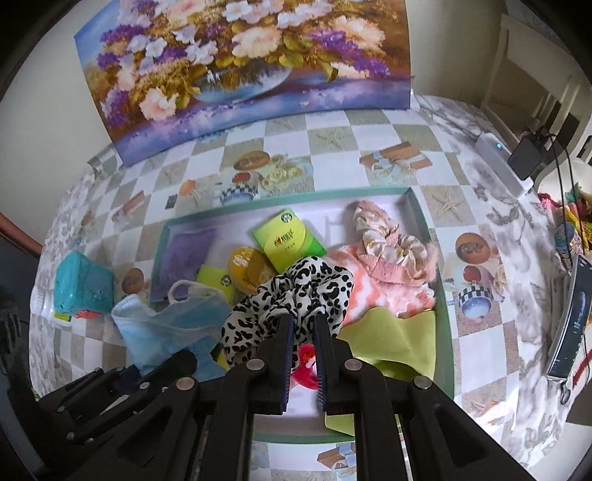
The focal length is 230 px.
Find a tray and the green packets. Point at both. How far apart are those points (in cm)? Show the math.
Tray: pixel (446, 318), depth ≈ 16.3 cm
Green packets: pixel (289, 241), depth ≈ 21.2 cm
Difference across the image ≈ 15.4 cm
Depth difference = 21.2 - 16.3 = 4.9 cm
Total distance = sqrt(difference across the image^2 + depth difference^2) = sqrt(15.4^2 + 4.9^2) = 16.2 cm
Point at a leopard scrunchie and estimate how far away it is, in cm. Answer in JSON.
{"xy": [292, 300], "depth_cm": 12.5}
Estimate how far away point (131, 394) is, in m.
0.080
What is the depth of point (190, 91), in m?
0.273
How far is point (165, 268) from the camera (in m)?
0.205
